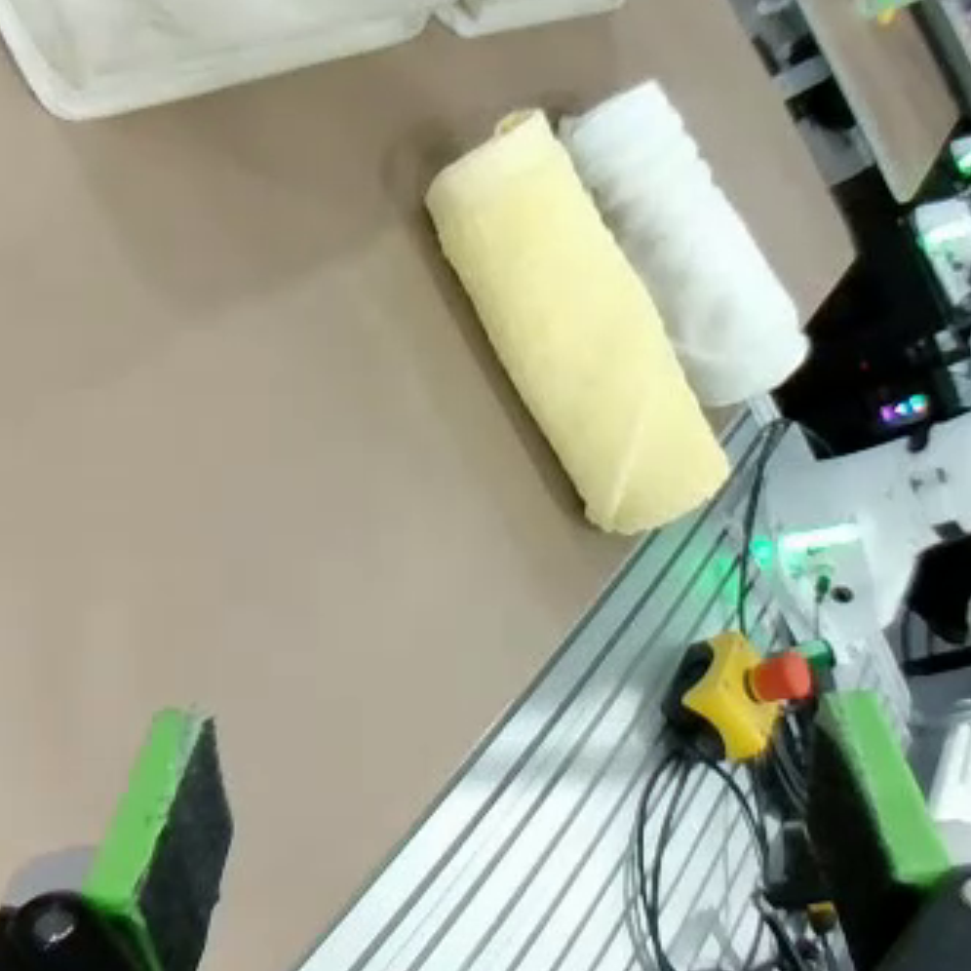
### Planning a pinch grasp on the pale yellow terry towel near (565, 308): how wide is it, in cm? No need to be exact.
8 cm wide.

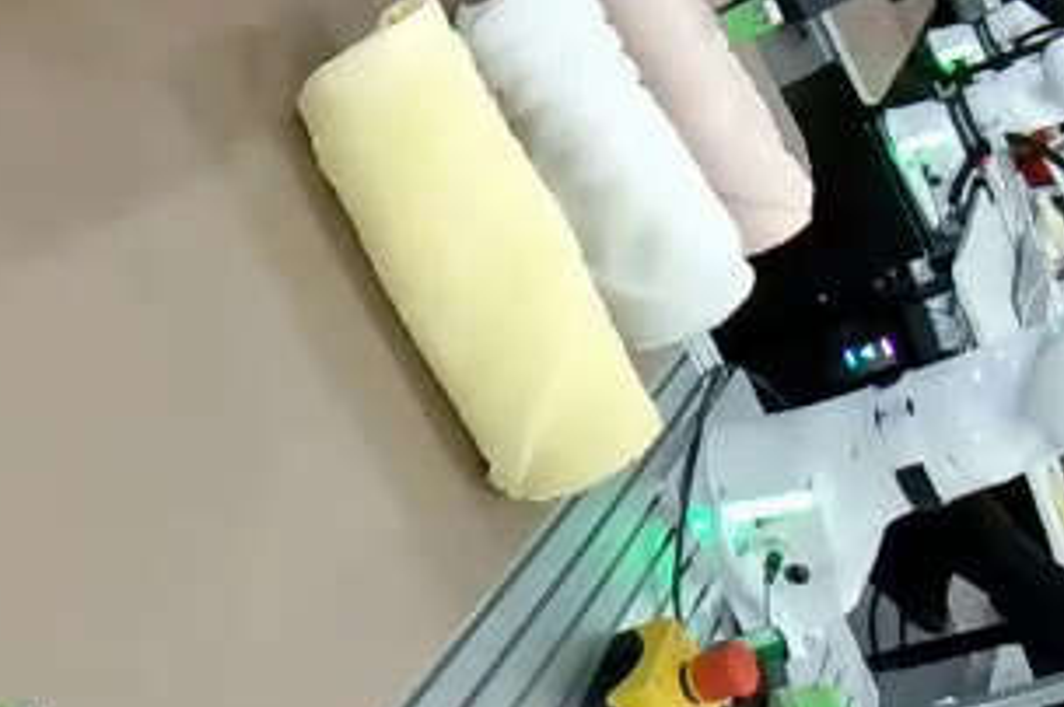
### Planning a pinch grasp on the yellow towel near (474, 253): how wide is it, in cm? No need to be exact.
8 cm wide.

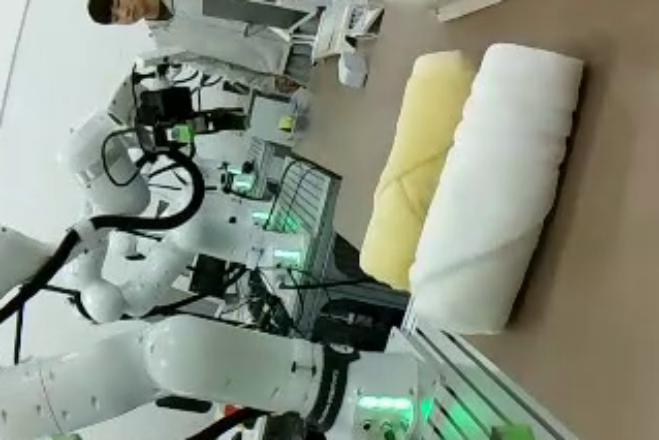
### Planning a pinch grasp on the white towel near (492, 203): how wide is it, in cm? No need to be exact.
8 cm wide.

